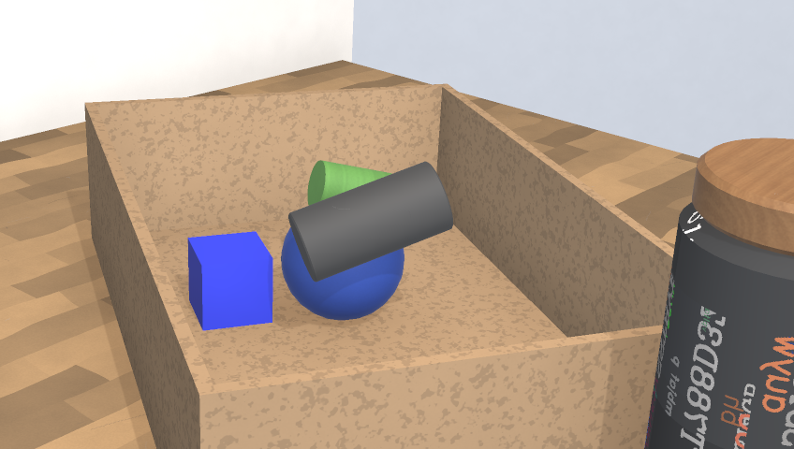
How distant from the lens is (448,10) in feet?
10.169

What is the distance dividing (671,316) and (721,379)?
27 mm

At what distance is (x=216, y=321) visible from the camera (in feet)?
1.777

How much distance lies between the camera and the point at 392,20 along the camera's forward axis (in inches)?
122.13

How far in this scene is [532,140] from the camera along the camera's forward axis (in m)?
0.829

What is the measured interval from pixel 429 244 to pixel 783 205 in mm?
331

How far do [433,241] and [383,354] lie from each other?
5.19 inches

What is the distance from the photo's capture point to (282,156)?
0.653 m

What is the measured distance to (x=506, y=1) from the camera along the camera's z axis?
10.161ft

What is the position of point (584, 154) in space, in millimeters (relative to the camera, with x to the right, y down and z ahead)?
(127, -47, 806)

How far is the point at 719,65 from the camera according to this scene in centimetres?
319.0

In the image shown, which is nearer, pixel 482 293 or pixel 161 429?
pixel 161 429

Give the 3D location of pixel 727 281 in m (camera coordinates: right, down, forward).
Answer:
(0.094, 0.016, 0.339)

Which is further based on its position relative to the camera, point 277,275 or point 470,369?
point 277,275

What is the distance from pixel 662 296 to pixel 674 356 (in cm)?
11.0

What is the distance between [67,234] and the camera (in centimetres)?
64.1

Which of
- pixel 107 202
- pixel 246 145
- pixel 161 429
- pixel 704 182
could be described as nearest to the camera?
pixel 704 182
